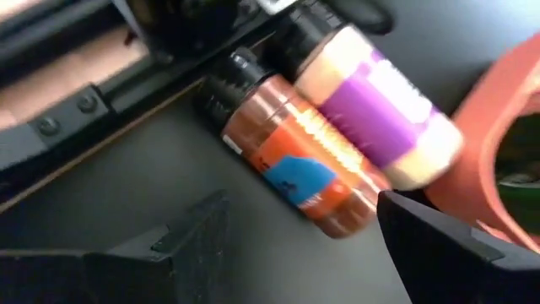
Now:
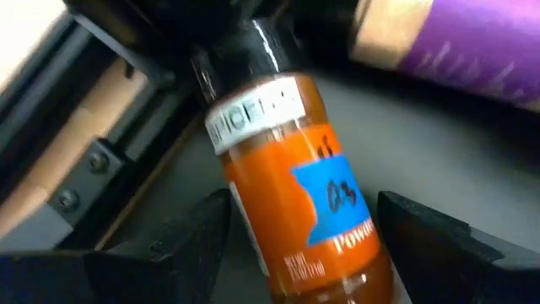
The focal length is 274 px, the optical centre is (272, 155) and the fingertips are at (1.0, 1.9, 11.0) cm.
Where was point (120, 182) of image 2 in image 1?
[101, 125]
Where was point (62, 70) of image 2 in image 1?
[67, 23]
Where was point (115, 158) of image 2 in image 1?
[103, 105]
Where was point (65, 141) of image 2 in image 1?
[48, 77]
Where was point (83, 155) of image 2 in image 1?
[74, 94]
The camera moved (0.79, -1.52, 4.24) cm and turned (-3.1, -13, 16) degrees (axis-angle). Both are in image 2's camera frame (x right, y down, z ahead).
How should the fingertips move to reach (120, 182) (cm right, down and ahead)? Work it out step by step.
Same point in image 1: (101, 125)
Lens distortion: small
Without the rotation = (101, 125) rotated by (3.1, 13, -16) degrees = (174, 149)
Parallax in x = 174 - 120 = 54 px
Pixels from centre = 174 - 272 = -98 px
Depth = (focal length · move right - pixels from centre · move ahead) / parallax = (274 · 0.79 - (-98) · 4.24) / 54 = (216.46 - (-415.52)) / 54 = 631.98 / 54 = 11.7 cm
Right of the camera = (x - centre x) · depth / focal length = (120 - 272) · 11.7 / 274 = -6.5 cm
Down from the camera = (y - centre y) · depth / focal length = (182 - 155) · 11.7 / 274 = 1.2 cm
From the fingertips = (right, down, depth) - fingertips = (-6.5, 1.2, 11.7) - (1.0, 1.9, 11.0) = (-7.5, -0.7, 0.7) cm
If I closed now, would that point be between the fingertips? no
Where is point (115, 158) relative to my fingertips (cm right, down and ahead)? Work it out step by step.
Same point in image 1: (103, 105)
Lens distortion: small
Without the rotation = (103, 105) rotated by (3.1, 13, -16) degrees = (170, 132)
Parallax in x = 170 - 115 = 55 px
Pixels from centre = 170 - 272 = -102 px
Depth = (focal length · move right - pixels from centre · move ahead) / parallax = (274 · 0.79 - (-102) · 4.24) / 55 = (216.46 - (-432.48)) / 55 = 648.94 / 55 = 11.8 cm
Right of the camera = (x - centre x) · depth / focal length = (115 - 272) · 11.8 / 274 = -6.8 cm
Down from the camera = (y - centre y) · depth / focal length = (158 - 155) · 11.8 / 274 = 0.1 cm
From the fingertips = (right, down, depth) - fingertips = (-6.8, 0.1, 11.8) - (1.0, 1.9, 11.0) = (-7.8, -1.8, 0.8) cm
If I closed now, would that point be between the fingertips? no
